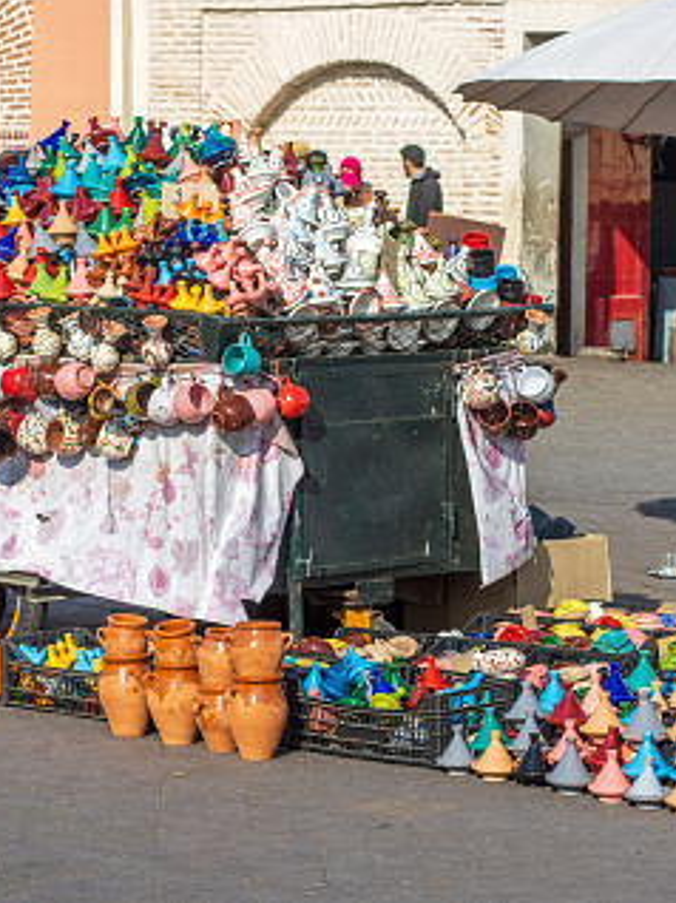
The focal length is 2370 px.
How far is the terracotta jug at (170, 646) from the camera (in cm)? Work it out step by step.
Edge pixels: (173, 618), (173, 667)
True size: about 14.0 cm
Size in pixels = 667 - 618 = 49 px
Distance = focal length * true size / size in pixels = 2370 * 14.0 / 49 = 677.1 cm
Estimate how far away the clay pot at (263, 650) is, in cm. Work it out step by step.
Edge pixels: (259, 620), (259, 680)
True size: about 17.0 cm
Size in pixels = 680 - 620 = 60 px
Distance = focal length * true size / size in pixels = 2370 * 17.0 / 60 = 671.5 cm
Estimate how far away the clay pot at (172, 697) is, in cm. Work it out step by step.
Edge pixels: (172, 663), (170, 745)
True size: about 23.7 cm
Size in pixels = sqrt((172 - 170)^2 + (745 - 663)^2) = 82 px
Distance = focal length * true size / size in pixels = 2370 * 23.7 / 82 = 685.0 cm
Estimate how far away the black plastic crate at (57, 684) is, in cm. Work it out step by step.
Edge pixels: (1, 672), (100, 672)
True size: about 30.7 cm
Size in pixels = 100 - 1 = 99 px
Distance = focal length * true size / size in pixels = 2370 * 30.7 / 99 = 734.9 cm
